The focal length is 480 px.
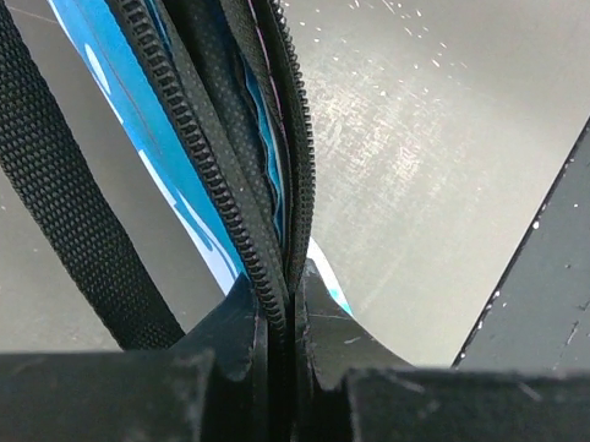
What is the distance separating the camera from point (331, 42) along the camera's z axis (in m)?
0.287

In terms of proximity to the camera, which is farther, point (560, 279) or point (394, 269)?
point (560, 279)

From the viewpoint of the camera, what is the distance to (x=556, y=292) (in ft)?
1.077

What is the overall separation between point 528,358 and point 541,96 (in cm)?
17.6

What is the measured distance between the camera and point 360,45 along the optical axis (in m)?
0.292

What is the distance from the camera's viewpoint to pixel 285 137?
0.097 metres

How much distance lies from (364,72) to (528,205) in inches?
5.61

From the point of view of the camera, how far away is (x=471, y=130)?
311mm

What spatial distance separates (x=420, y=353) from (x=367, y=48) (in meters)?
0.195

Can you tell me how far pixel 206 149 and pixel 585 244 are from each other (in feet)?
1.087

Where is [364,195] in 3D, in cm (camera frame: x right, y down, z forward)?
(4.3, -1.6, 29.7)

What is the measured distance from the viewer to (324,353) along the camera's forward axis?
80 millimetres

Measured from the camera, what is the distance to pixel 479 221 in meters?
0.315

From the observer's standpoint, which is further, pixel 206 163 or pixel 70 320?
pixel 70 320

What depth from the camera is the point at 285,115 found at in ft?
0.310

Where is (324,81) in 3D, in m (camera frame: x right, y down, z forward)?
(0.018, -0.084, 0.287)

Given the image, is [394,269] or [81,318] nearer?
[81,318]
